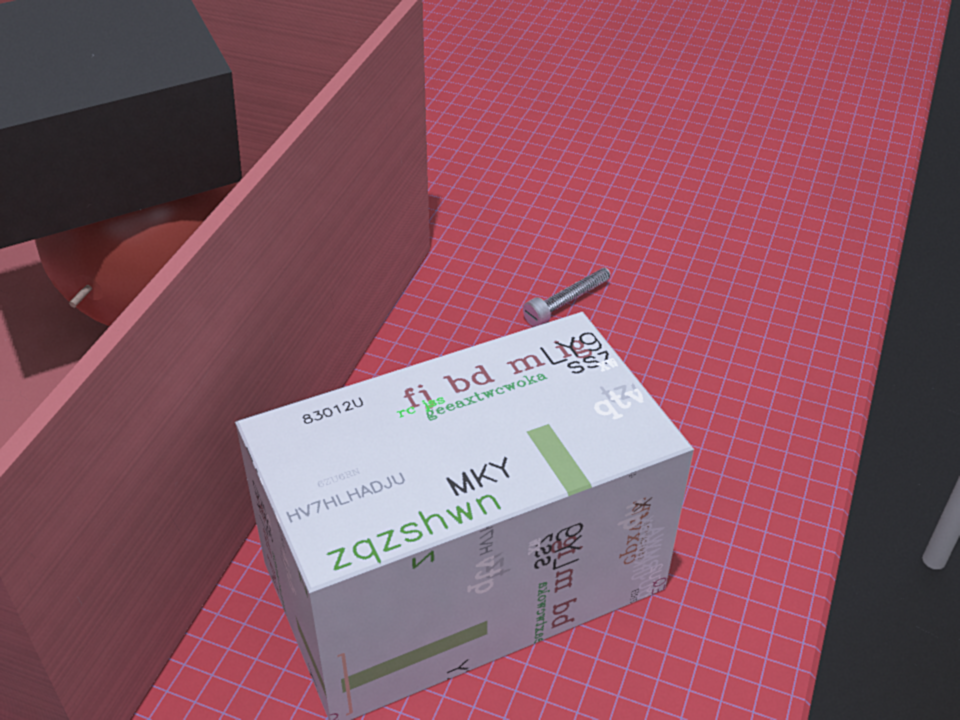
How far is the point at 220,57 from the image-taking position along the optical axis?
14.59 inches

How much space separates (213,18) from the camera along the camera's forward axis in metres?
0.456

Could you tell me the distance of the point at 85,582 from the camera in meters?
0.297

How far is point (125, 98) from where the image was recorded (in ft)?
1.167

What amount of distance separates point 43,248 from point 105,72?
8.8cm

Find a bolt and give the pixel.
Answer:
[543,308]

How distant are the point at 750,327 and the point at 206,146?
230 millimetres

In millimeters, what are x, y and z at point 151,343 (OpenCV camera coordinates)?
(-87, -4, 299)

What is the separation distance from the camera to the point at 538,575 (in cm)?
33.6

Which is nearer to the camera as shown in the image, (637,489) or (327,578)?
(327,578)

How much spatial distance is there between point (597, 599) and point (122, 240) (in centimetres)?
20.7

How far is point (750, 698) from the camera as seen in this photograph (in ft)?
1.144

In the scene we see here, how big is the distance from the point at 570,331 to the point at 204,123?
0.140 metres

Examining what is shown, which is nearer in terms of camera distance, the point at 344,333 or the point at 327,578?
the point at 327,578

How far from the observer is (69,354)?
450 millimetres

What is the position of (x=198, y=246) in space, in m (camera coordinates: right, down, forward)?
(-0.077, -0.031, 0.312)

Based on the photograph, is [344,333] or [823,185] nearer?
[344,333]

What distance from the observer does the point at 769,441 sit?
1.396ft
